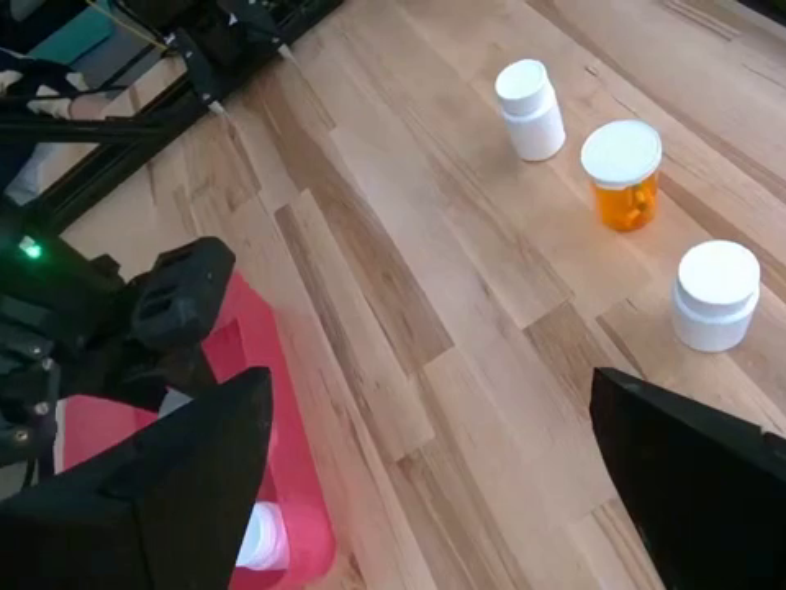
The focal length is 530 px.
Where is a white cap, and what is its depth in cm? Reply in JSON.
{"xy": [621, 153], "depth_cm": 31.6}
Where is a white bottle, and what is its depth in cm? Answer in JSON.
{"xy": [528, 97], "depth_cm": 36.1}
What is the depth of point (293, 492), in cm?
35.3
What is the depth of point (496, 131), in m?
0.448
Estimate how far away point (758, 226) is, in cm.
32.8
